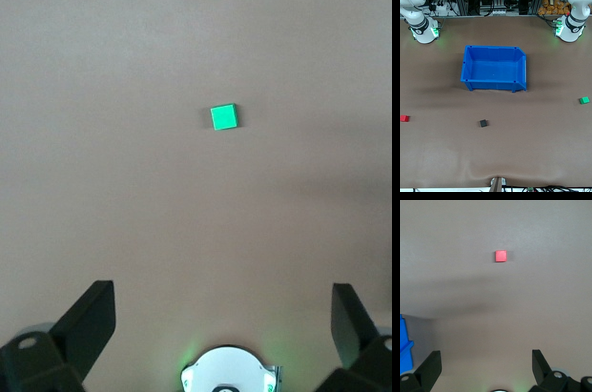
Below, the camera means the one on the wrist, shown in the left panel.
[request] Let me know the depth of the green cube @ (224, 116). Answer in centimetres. Format: JSON
[reply] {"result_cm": 58.3}
[request] Which way in the onboard image, up or down, gets the tool pointing at the green cube @ (224, 116)? Format: JSON
[reply] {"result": "up"}
